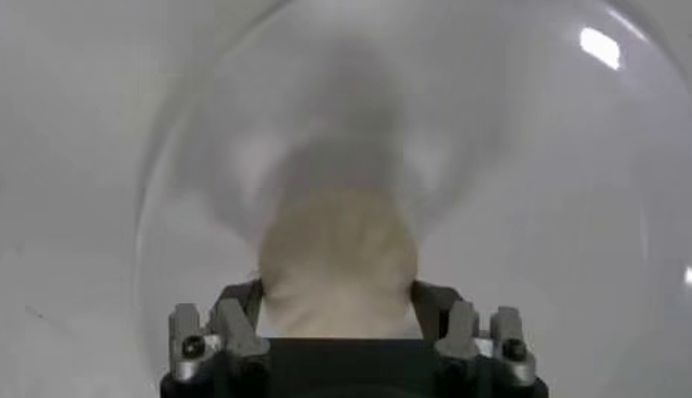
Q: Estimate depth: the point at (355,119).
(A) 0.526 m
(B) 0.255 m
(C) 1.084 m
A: B
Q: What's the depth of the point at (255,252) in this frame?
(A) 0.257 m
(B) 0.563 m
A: A
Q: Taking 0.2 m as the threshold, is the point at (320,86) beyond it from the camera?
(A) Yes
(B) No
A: A
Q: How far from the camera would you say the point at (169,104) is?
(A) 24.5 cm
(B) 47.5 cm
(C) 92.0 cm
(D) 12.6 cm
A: A
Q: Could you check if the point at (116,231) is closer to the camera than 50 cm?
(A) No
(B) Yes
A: B
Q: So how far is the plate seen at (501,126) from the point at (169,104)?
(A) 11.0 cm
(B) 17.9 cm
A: B
